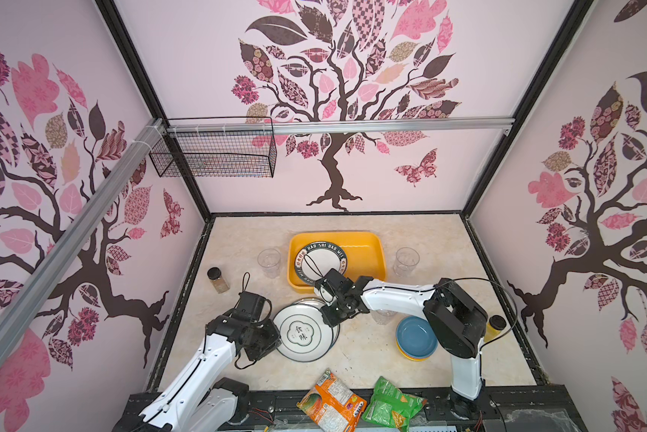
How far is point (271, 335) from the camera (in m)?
0.737
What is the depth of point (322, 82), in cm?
85.2
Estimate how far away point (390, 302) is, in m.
0.603
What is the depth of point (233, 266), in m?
1.073
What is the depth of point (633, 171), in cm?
59.8
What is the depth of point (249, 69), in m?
0.817
